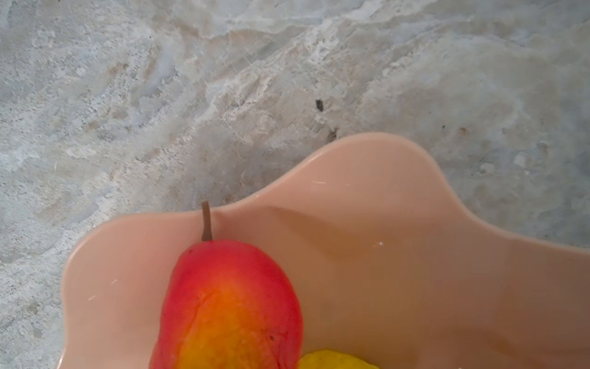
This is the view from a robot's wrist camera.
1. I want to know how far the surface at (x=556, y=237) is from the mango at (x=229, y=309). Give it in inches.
6.7
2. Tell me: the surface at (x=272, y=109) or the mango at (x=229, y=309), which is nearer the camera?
mango at (x=229, y=309)
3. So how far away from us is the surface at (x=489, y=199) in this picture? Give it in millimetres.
175
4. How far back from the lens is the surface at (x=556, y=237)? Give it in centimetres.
17.4
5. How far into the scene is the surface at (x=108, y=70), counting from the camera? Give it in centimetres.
17.0
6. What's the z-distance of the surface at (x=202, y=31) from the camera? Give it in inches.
7.0
